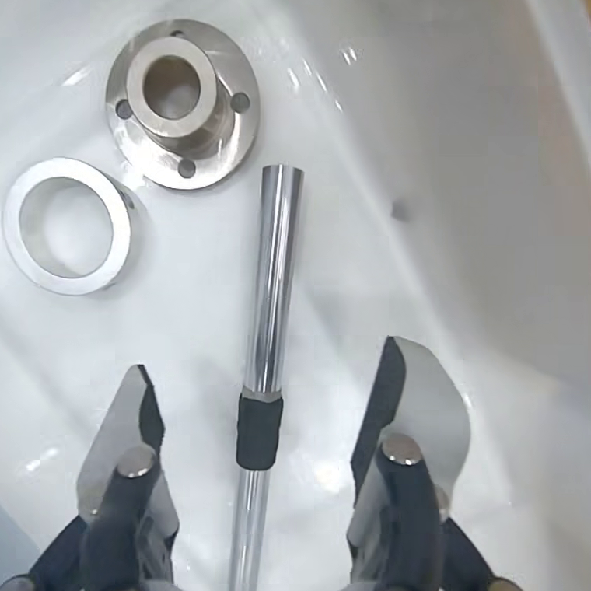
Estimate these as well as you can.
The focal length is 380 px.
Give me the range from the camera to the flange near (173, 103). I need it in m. 0.131
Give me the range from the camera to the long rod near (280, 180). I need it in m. 0.142
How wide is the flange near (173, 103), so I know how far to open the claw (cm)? 5.8
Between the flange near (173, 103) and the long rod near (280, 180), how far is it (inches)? 1.8
